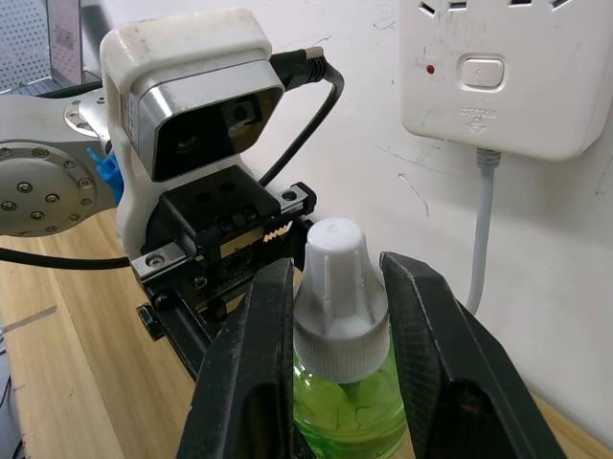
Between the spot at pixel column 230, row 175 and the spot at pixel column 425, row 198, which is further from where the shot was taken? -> The spot at pixel column 425, row 198.
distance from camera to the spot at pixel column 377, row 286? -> 9.6 centimetres.
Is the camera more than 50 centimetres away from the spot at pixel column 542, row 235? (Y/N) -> N.
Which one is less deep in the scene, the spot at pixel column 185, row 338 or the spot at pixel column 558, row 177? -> The spot at pixel column 185, row 338.
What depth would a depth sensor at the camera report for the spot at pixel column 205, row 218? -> 13.2 centimetres.
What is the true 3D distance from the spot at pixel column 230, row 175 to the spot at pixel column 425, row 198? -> 16.7 centimetres.
